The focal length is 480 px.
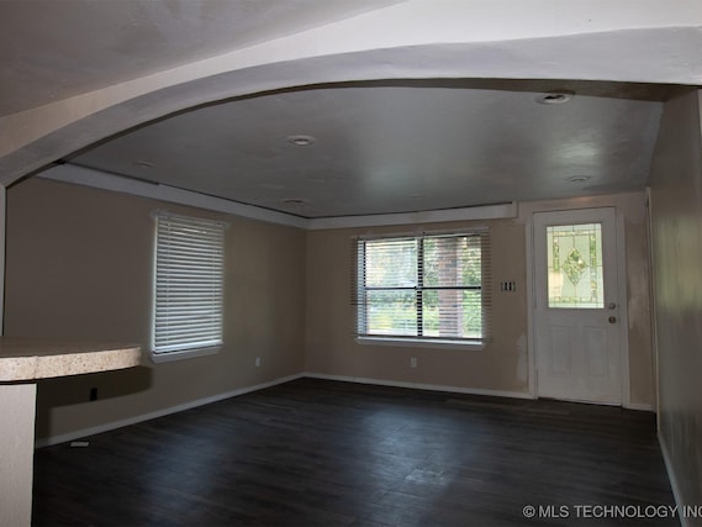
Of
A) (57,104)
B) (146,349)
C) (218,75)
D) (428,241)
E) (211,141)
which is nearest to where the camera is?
(218,75)

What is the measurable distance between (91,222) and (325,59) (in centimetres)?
325

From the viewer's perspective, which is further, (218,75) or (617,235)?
(617,235)

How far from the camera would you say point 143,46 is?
1.91 meters

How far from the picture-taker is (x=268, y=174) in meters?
4.18

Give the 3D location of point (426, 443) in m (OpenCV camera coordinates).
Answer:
(0.61, 1.47, 3.90)

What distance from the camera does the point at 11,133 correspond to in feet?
8.77

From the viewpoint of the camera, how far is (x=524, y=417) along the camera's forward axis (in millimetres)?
4622

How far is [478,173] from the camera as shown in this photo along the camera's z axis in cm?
415

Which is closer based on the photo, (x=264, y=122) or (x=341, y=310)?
(x=264, y=122)

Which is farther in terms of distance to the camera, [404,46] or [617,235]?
[617,235]

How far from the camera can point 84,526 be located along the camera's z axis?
254 cm

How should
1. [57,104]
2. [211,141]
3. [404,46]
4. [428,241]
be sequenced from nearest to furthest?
[404,46], [57,104], [211,141], [428,241]

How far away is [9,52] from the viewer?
1990 mm

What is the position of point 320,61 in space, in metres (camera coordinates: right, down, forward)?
(-0.12, -0.76, 1.79)

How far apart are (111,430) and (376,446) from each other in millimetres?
2338

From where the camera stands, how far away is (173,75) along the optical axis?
2.10m

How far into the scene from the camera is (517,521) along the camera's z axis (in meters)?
2.58

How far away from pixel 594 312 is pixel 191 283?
431 cm

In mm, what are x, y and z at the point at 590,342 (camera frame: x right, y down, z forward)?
(2575, 850, 5132)

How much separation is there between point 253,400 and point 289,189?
2408mm

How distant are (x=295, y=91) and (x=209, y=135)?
95cm

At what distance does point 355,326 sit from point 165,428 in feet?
9.55
